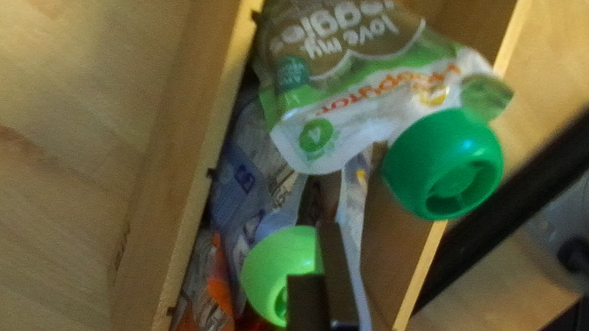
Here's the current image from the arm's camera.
Question: The orange pouch at [207, 308] is how far from the camera?
Answer: 9.5 inches

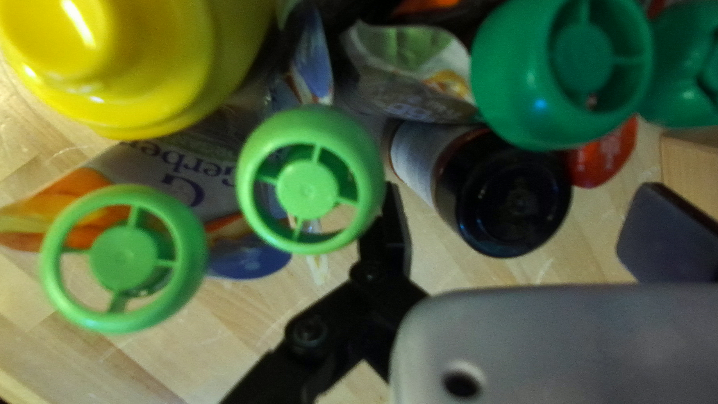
Question: The black-capped bottle at [511, 193] is how far from the camera?
Answer: 5.6 inches

